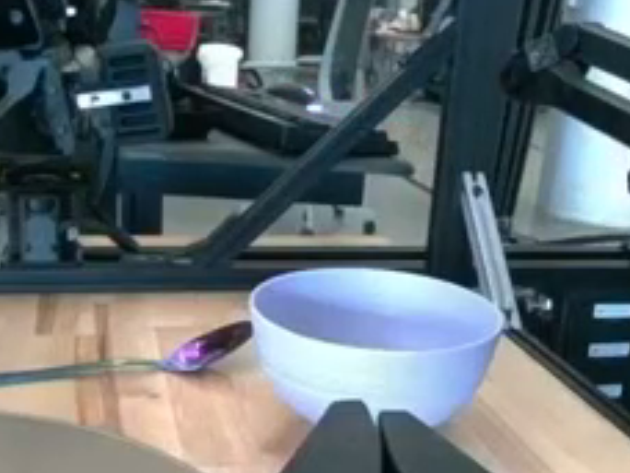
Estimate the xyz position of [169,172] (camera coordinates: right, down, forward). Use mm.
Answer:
(-124, -53, 768)

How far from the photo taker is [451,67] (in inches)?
29.21

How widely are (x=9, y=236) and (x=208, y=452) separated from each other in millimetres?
319

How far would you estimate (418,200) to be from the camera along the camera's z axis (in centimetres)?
83.6

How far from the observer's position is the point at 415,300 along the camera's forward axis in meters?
0.572

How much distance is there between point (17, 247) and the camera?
2.269ft

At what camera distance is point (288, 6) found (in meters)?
3.592

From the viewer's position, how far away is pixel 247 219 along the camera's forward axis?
2.371ft

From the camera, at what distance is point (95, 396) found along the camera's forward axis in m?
0.513

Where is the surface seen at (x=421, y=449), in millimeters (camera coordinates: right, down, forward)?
(11, 22, 91)

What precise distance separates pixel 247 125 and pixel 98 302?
34.7 centimetres

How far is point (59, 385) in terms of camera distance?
0.521 m

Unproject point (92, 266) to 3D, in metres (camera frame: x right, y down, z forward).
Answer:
(-0.171, 0.024, 0.687)

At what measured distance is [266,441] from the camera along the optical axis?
472mm
